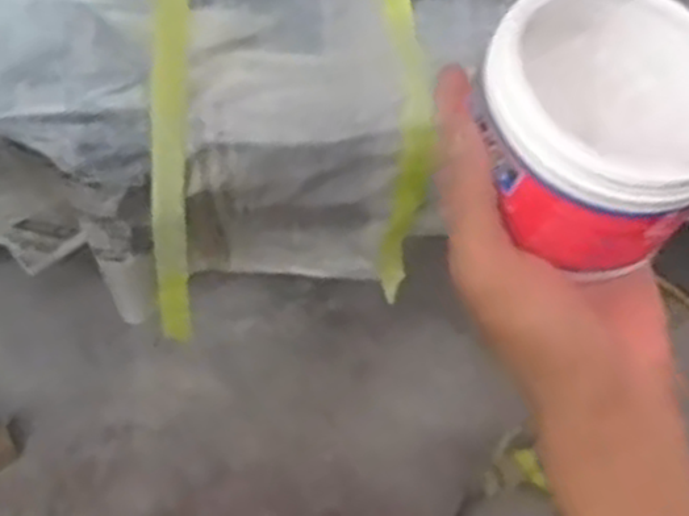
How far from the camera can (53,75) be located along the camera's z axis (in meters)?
0.533

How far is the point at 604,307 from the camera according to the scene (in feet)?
1.318

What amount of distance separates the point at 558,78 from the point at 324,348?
457 millimetres

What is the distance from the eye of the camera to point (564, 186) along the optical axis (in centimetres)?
36.9

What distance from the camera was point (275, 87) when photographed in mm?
532

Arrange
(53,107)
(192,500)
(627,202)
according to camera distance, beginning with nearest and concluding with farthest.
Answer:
(627,202) < (53,107) < (192,500)

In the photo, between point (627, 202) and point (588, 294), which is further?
point (588, 294)

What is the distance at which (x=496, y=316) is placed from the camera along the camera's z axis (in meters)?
0.386

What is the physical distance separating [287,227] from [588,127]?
24.2 cm

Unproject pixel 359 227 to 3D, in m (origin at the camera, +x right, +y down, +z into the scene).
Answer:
(0.009, -0.019, 0.607)

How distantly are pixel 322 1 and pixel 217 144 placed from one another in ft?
0.362

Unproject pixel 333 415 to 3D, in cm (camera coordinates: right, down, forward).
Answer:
(-0.9, 13.0, 80.9)

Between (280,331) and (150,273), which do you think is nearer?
(150,273)

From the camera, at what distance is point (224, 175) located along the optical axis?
53.8 cm

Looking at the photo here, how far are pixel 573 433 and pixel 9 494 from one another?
52.4 centimetres

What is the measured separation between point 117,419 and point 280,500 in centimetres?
14.8

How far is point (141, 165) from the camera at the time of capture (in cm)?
53.4

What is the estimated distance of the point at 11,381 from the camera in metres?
0.794

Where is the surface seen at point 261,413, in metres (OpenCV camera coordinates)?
(-0.070, 0.130, 0.813)

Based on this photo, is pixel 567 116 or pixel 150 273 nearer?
pixel 567 116

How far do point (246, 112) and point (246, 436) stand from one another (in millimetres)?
354

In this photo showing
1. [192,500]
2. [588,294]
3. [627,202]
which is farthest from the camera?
[192,500]

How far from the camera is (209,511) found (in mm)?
748
